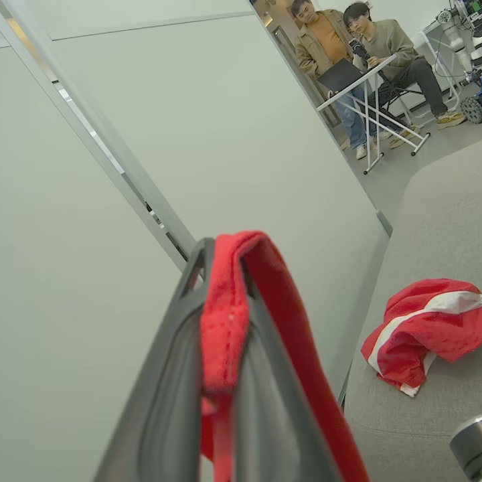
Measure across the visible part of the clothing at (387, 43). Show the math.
Real span: about 43.5 cm
Opposite edges: (374, 26), (405, 67)
Span in the image = sqrt((405 - 374)^2 + (67 - 26)^2) = 51 px
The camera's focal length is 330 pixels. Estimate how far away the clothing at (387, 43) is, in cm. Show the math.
Depth = focal length * real span / span in the image = 330 * 43.5 / 51 = 281.5 cm
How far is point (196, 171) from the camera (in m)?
0.86
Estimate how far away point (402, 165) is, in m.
2.50
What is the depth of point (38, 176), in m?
0.61
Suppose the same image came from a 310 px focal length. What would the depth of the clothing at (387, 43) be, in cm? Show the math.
Depth = focal length * real span / span in the image = 310 * 43.5 / 51 = 264.4 cm
